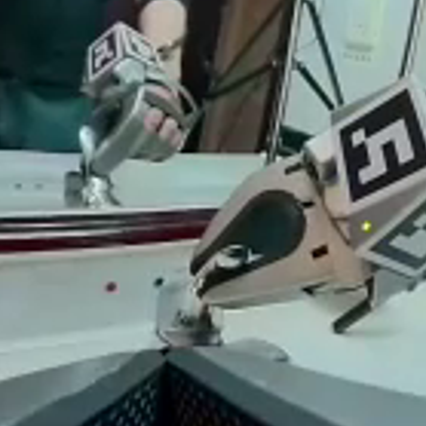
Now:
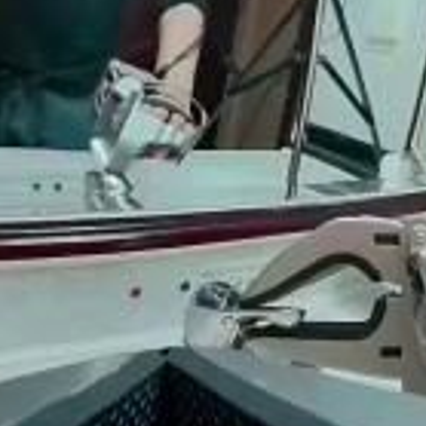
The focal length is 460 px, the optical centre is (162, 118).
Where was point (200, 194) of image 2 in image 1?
[179, 193]
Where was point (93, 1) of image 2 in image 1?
[70, 5]
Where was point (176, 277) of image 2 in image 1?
[150, 272]
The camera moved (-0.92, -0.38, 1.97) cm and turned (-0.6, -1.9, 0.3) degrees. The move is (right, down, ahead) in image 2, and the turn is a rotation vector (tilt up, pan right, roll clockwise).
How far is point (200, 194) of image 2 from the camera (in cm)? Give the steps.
Match in image 1: (179, 193)
Lens distortion: small
With the camera's turn undone = (179, 193) rotated by (0.6, 1.9, -0.3) degrees = (195, 188)
Disparity in y = 188 − 194 = -6 px, too small to triangulate
Estimated depth ≈ 82.0 cm
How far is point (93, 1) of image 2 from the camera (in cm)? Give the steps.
Match in image 1: (70, 5)
Lens distortion: small
With the camera's turn undone = (70, 5) rotated by (0.6, 1.9, -0.3) degrees = (85, 1)
Disparity in x = 85 − 93 = -8 px, too small to triangulate
Estimated depth ≈ 93.1 cm
